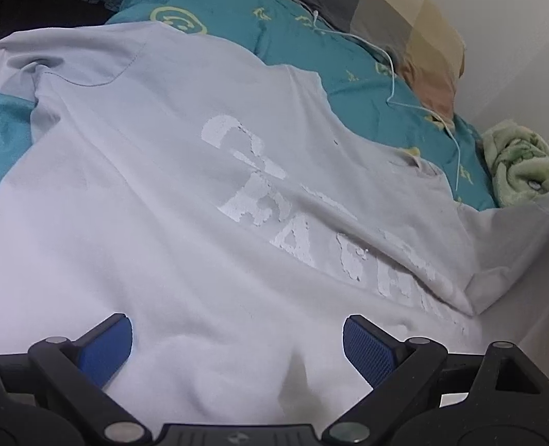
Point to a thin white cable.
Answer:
[393,84]

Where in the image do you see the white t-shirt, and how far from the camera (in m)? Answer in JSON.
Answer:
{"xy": [194, 199], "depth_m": 0.226}

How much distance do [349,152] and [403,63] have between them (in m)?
0.65

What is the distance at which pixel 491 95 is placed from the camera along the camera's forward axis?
1274 millimetres

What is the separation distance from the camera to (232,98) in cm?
31.3

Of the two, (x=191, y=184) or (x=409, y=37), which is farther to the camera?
(x=409, y=37)

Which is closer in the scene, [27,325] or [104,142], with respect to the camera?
[27,325]

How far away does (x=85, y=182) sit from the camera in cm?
18.5

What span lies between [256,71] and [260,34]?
201mm

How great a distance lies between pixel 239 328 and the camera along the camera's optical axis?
188 mm

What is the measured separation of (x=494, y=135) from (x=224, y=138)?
34.70 inches

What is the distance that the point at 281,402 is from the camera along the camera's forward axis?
17.5 centimetres

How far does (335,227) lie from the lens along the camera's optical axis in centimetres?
28.8

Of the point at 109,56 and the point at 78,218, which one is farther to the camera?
the point at 109,56

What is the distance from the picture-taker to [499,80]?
1.23 m

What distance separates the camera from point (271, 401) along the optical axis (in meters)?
0.17

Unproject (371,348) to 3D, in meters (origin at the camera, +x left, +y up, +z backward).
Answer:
(-0.032, -0.040, -0.117)

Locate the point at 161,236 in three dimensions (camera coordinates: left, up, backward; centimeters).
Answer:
(5.9, -0.7, -19.6)

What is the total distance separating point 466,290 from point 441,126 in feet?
2.19
